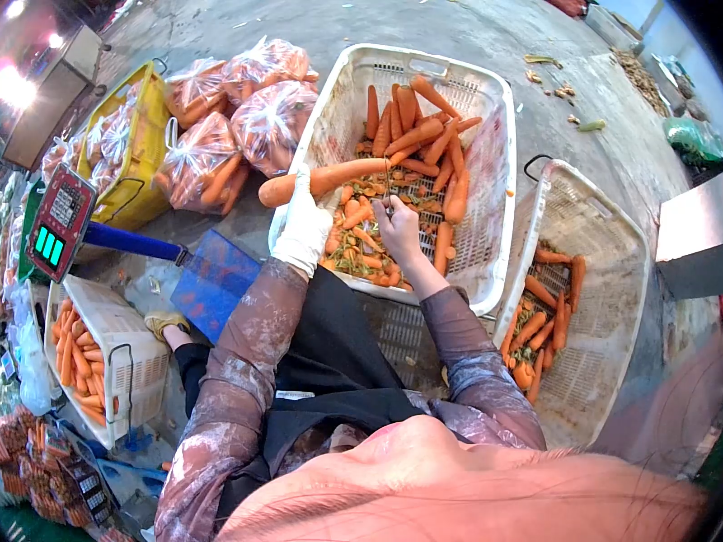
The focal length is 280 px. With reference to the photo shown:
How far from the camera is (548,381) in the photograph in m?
0.74

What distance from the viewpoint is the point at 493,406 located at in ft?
0.85

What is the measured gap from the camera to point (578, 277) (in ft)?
2.49

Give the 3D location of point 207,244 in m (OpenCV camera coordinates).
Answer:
(-0.505, -0.091, 0.816)

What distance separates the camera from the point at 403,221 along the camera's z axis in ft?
1.47

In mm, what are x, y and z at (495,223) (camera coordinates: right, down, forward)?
(296, -106, 556)

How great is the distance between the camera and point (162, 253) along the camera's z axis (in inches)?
28.64

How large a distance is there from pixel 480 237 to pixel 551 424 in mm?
620

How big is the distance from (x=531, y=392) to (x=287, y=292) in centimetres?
86.3

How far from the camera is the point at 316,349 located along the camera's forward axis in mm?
401

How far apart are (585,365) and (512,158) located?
25.51 inches

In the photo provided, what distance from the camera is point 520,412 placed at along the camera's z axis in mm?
236

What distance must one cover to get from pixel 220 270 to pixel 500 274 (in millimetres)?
781

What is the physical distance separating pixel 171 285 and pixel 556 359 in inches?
56.65

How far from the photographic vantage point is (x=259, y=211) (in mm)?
905

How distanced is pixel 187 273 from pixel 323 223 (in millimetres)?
679

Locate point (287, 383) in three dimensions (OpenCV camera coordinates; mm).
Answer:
(-118, 180, 410)

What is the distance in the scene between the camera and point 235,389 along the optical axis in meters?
0.28
